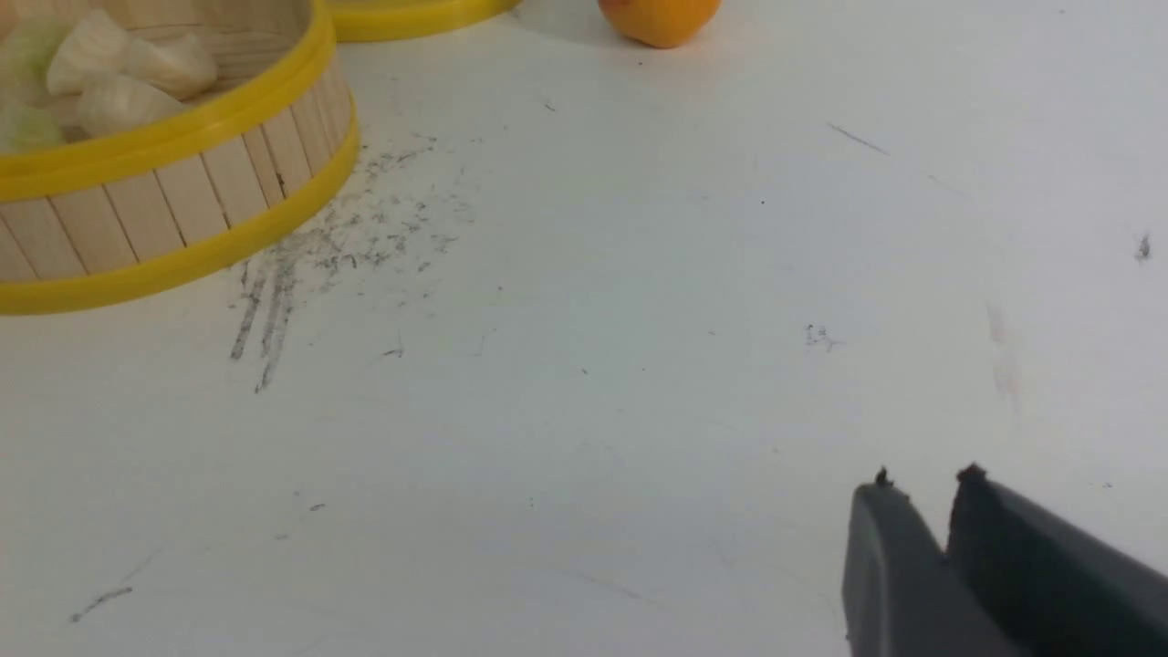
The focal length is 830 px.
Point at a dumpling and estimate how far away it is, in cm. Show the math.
Location: (119, 101)
Opposite edges: (77, 116), (159, 90)
Size in pixels = sqrt((159 - 77)^2 + (116 - 90)^2) = 86 px
Actual size: about 3.8 cm
Distance = focal length * actual size / size in pixels = 830 * 3.8 / 86 = 36.7 cm
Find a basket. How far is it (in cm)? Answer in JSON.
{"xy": [183, 195], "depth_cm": 32.3}
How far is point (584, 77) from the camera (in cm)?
47.6
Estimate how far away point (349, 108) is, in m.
0.41
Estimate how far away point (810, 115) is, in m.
0.43
